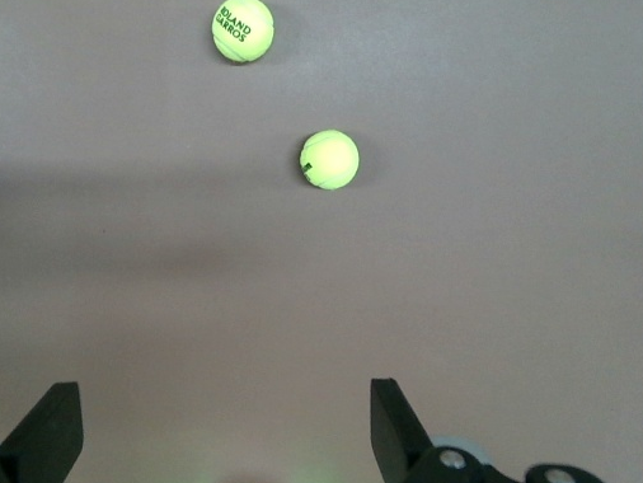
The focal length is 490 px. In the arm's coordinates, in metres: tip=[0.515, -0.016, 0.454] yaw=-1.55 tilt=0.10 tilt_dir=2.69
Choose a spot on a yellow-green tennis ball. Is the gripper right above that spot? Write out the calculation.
Yellow-green tennis ball: at (243, 28)
Going straight down, the gripper lands at: (261, 183)
Offset right in the picture ≈ -0.016 m
Offset up in the picture ≈ 0.173 m
Picture right, in the arm's axes = (cos(yaw), sin(yaw)) = (cos(-1.55), sin(-1.55)) = (0.021, -1.000)
Picture up, in the arm's axes = (-sin(yaw), cos(yaw)) = (1.000, 0.021)
Move = offset right × picture right + offset up × picture up = -0.016 × (0.021, -1.000) + 0.173 × (1.000, 0.021) = (0.173, 0.020) m
New position = tip + move = (0.515, -0.016) + (0.173, 0.020) = (0.688, 0.004) m
Distance to move = √(0.173² + 0.020²) = 0.174 m
Lined up (within 0.02 m)? 0.174 ≥ 0.02, so no
